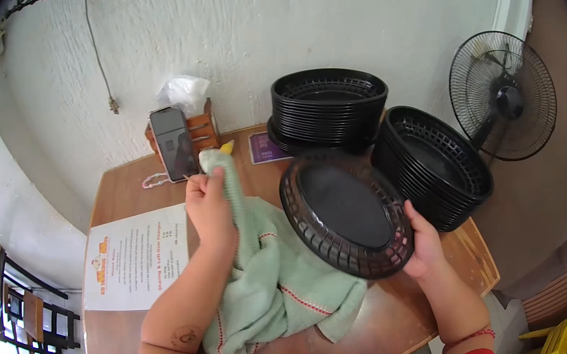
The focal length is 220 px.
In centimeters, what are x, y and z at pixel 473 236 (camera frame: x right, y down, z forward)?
(40.9, 12.1, 32.6)

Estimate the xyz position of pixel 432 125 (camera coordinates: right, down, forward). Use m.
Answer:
(0.284, -0.103, 0.341)

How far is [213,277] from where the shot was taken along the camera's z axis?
238 mm

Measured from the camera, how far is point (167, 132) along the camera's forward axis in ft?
1.299

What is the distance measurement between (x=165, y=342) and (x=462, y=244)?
53.8 cm

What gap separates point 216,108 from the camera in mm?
502

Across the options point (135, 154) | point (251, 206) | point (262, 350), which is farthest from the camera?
point (135, 154)

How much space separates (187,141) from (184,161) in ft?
0.148

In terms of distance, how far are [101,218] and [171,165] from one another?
237mm

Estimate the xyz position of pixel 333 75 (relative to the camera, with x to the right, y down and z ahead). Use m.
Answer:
(0.110, -0.227, 0.441)

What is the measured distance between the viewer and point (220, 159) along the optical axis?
0.297m

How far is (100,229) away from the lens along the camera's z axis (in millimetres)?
367

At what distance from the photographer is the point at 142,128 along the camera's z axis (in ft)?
1.514

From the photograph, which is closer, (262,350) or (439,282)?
(439,282)

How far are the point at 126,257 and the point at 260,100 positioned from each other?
1.550ft

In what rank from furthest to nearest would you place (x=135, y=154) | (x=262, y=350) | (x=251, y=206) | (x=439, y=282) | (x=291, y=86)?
(x=135, y=154) → (x=291, y=86) → (x=251, y=206) → (x=262, y=350) → (x=439, y=282)

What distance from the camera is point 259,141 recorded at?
517 mm

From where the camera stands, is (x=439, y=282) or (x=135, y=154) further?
(x=135, y=154)

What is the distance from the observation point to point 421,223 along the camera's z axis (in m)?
0.241

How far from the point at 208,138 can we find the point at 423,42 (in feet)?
2.139

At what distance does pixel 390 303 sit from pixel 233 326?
24.3cm

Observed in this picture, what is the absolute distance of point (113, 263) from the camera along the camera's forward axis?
1.064 feet

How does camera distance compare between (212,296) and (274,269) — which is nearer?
(212,296)
